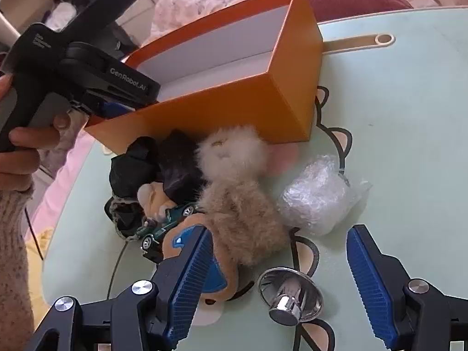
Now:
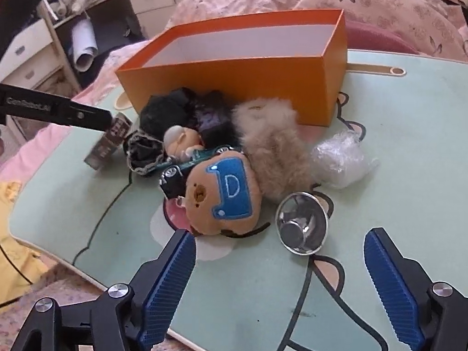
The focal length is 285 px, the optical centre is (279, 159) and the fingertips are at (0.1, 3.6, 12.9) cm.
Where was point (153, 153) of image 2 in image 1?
[137, 216]
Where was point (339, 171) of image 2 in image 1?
[312, 223]
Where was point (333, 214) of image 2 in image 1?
[319, 264]
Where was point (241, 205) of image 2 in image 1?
[215, 276]
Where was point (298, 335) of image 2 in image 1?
out of view
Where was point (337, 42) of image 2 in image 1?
[300, 24]
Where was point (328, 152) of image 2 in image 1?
[296, 201]
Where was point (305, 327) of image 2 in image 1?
out of view
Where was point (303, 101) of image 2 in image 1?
[268, 120]
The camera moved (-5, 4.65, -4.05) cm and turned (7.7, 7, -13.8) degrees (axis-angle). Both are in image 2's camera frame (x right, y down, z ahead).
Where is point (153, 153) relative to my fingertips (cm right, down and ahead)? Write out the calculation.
In image 1: (137, 216)
Lens distortion: too large to triangulate
Depth: about 23.6 cm
Right of the camera: about -11.2 cm
Down from the camera: about -0.5 cm
From the fingertips = (right, down, depth) - fingertips = (-11.2, -0.5, 23.6) - (0.1, 3.6, 12.9) = (-11.3, -4.1, 10.7) cm
Would the fingertips close on that exact spot? no
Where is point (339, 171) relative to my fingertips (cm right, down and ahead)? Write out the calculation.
In image 1: (312, 223)
Lens distortion: small
Corrected for the turn = (312, 223) rotated by (-7.7, -7, 13.8) degrees = (256, 266)
Shift in y = 266 - 171 = 95 px
Pixels from centre = 266 - 159 = 107 px
Depth = (focal length * move down - pixels from centre * move ahead) / shift = (285 * 4.65 - 107 * (-4.05)) / 95 = (1325.25 - (-433.35)) / 95 = 1758.6 / 95 = 18.5 cm
Right of the camera = (x - centre x) * depth / focal length = (339 - 279) * 18.5 / 285 = 3.9 cm
Down from the camera = (y - centre y) * depth / focal length = (171 - 159) * 18.5 / 285 = 0.8 cm
From the fingertips = (right, down, depth) - fingertips = (3.9, 0.8, 18.5) - (0.1, 3.6, 12.9) = (3.8, -2.8, 5.6) cm
Would the fingertips close on that exact spot? no
